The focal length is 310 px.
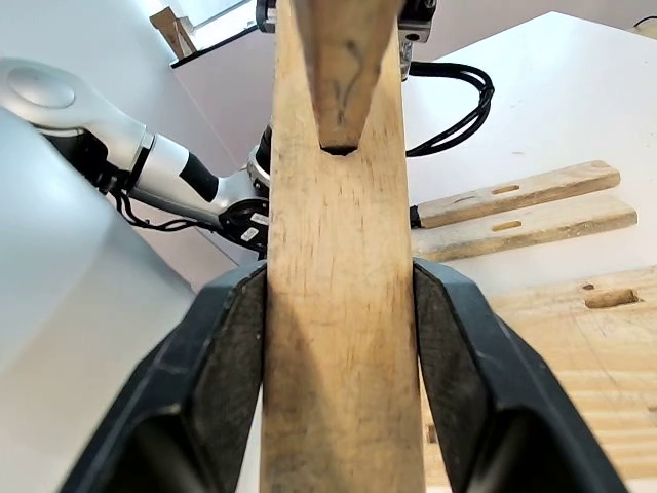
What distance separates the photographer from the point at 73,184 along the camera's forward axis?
0.21 metres

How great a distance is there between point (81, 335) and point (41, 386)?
32 millimetres

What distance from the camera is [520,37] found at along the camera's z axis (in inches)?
30.17

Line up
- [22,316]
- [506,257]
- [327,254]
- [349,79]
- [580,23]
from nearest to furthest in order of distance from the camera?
[349,79], [327,254], [22,316], [506,257], [580,23]

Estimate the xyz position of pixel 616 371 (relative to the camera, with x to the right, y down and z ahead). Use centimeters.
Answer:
(19.5, 7.9, 21.4)

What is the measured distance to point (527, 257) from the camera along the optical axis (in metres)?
0.33

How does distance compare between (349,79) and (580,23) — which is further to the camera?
(580,23)

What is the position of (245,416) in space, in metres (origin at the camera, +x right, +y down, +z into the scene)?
(-0.020, 0.036, 0.071)

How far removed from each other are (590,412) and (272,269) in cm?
24.1

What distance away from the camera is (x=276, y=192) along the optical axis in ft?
0.31

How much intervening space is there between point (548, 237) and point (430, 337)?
32.5 cm

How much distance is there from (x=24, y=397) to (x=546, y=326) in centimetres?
34.8

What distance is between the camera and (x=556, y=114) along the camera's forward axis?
0.49 meters

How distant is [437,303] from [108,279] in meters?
0.23

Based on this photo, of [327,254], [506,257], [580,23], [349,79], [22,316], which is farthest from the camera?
[580,23]

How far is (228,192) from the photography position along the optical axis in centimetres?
35.3

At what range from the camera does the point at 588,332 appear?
0.24 metres

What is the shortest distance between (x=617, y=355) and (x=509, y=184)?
0.24 meters

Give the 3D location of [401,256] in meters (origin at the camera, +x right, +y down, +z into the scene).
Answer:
(0.019, 0.000, 0.090)

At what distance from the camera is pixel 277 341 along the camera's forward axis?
84 mm

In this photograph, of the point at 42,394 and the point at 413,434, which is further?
the point at 42,394

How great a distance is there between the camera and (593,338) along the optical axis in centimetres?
23.3

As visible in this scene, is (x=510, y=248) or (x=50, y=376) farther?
(x=510, y=248)
